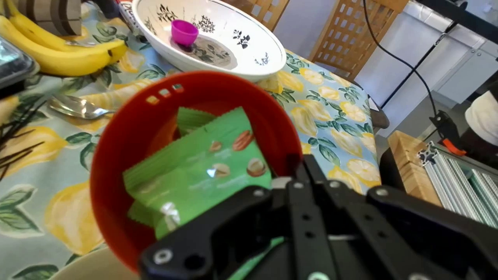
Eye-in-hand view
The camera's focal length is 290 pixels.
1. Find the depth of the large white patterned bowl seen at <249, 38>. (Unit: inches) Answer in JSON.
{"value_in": 28.3}
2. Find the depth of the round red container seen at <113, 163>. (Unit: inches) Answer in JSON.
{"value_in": 6.2}
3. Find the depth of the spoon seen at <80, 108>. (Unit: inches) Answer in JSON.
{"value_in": 15.1}
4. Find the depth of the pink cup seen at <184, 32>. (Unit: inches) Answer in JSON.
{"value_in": 23.2}
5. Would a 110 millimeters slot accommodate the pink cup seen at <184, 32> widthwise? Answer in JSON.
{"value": true}
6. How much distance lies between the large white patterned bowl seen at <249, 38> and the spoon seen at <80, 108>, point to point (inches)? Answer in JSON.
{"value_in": 18.0}
